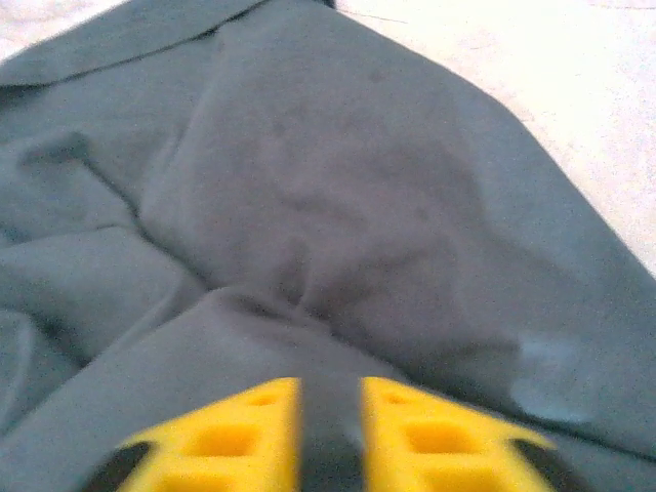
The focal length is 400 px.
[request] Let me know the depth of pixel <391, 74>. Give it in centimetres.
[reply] About 22.8 cm
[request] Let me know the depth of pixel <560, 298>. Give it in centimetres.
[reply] About 19.9 cm
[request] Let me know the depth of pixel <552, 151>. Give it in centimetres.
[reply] About 20.9 cm
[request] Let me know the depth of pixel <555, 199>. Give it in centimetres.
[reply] About 20.5 cm
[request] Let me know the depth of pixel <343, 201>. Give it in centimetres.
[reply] About 22.3 cm
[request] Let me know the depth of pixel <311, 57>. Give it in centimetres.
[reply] About 23.7 cm
